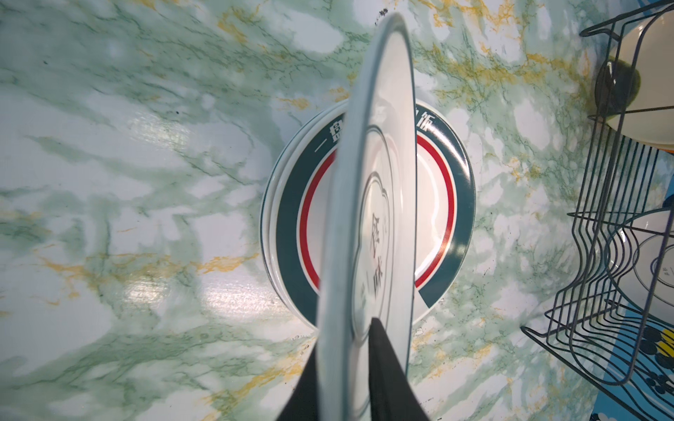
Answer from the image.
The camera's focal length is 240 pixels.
What is the distance between the camera and pixel <558, 296>?

Roughly 15.4 inches.

What is the distance between the camera and pixel <490, 212>?

Roughly 11.1 inches.

What is the distance between the camera and pixel <144, 264>?

Roughly 5.8 inches.

What is the distance between the camera and pixel <173, 378>?

Roughly 6.4 inches.

What is the distance between the camera and pixel <150, 105>?

Roughly 5.3 inches.

What is the distance between the camera and pixel <213, 127>?

Roughly 5.9 inches.

